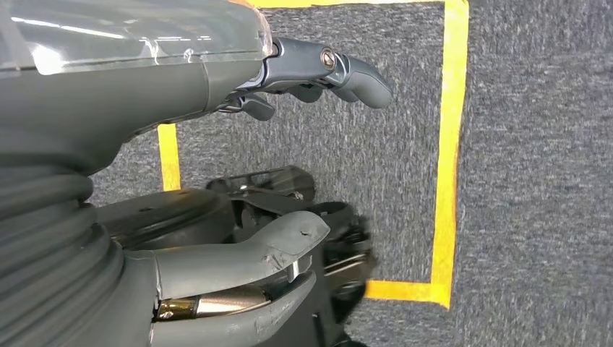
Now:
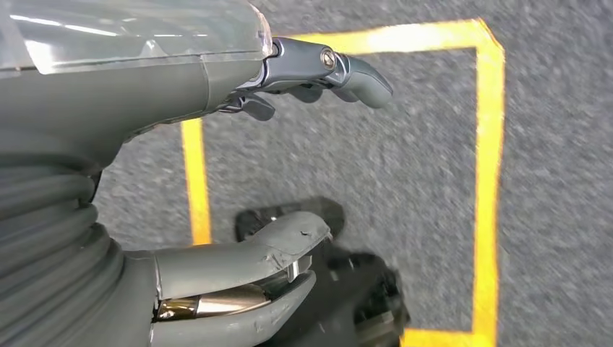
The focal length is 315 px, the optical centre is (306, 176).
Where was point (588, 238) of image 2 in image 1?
[539, 191]
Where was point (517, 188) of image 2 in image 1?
[477, 144]
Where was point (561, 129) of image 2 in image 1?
[520, 87]
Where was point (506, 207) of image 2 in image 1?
[466, 162]
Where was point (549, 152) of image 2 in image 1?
[507, 110]
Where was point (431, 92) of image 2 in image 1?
[398, 46]
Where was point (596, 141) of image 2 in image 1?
[551, 99]
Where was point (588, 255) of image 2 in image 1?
[537, 208]
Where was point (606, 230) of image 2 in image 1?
[555, 185]
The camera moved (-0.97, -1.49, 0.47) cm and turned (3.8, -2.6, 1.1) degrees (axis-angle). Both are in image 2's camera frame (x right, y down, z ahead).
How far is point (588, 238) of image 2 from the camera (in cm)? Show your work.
Same point in image 1: (539, 191)
Lens distortion: small
With the camera's turn undone = (539, 191) rotated by (-3.8, 2.6, -1.1) degrees = (564, 208)
Shift in y = 208 - 238 = -30 px
Pixels from centre = 208 - 176 = 32 px
Depth = (focal length * move down - pixels from centre * move ahead) / shift = (315 * (-1.49) - 32 * 0.47) / (-30) = (-469.35 - 15.04) / (-30) = -484.39 / (-30) = 16.1 cm
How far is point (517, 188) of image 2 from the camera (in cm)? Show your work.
Same point in image 1: (477, 144)
Lens distortion: small
With the camera's turn undone = (477, 144) rotated by (-3.8, 2.6, -1.1) degrees = (495, 161)
Shift in y = 161 - 188 = -27 px
Pixels from centre = 161 - 176 = -15 px
Depth = (focal length * move down - pixels from centre * move ahead) / shift = (315 * (-1.49) - (-15) * 0.47) / (-27) = (-469.35 - (-7.05)) / (-27) = -462.3 / (-27) = 17.1 cm
